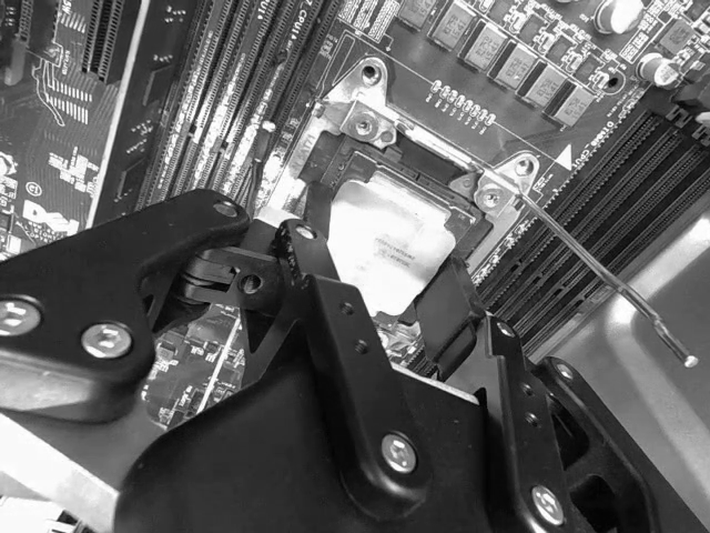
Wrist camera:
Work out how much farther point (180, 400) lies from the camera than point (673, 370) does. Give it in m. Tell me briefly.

Close to 0.070 m.

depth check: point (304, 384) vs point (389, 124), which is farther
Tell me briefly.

Point (389, 124) sits farther back.

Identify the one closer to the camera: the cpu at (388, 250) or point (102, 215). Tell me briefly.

point (102, 215)

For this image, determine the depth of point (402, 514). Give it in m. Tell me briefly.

Close to 0.058 m.

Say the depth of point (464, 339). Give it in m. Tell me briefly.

0.122 m, roughly.

